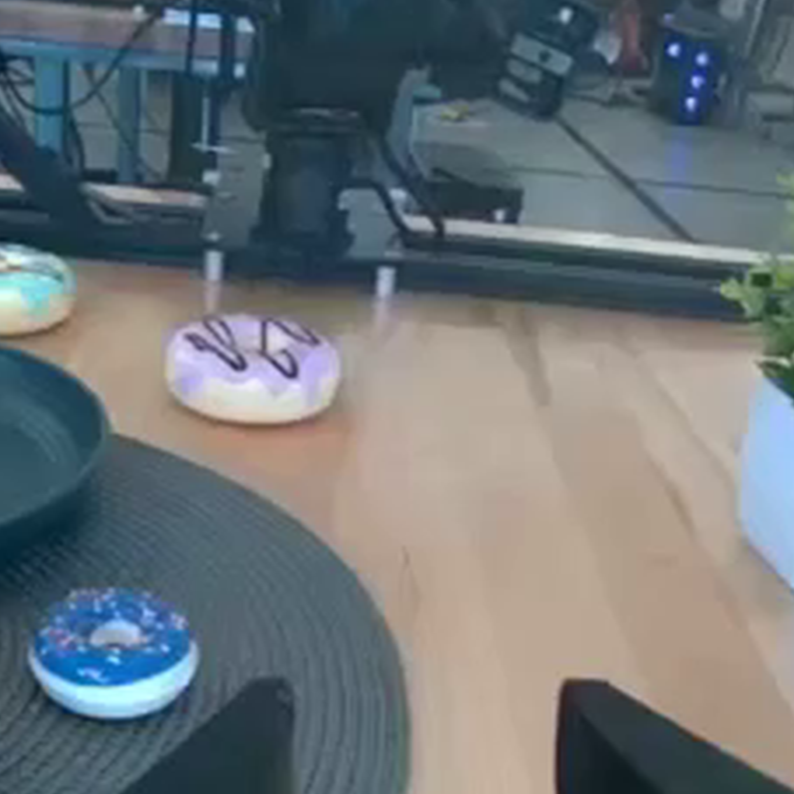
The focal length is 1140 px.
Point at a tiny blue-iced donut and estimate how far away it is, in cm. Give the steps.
Location: (110, 652)
Edge pixels: (33, 654), (197, 654)
Size in the image = 197 - 33 = 164 px
Physical size ≈ 4.8 cm
Distance from the camera = focal length * physical size / size in the image = 1140 * 4.8 / 164 = 33.4 cm
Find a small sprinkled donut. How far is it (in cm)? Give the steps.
Location: (250, 362)
Edge pixels: (166, 369), (341, 369)
Size in the image = 341 - 166 = 175 px
Physical size ≈ 8.1 cm
Distance from the camera = focal length * physical size / size in the image = 1140 * 8.1 / 175 = 52.8 cm
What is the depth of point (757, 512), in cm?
46.7
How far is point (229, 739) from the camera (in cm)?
9.1
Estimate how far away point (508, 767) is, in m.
0.338
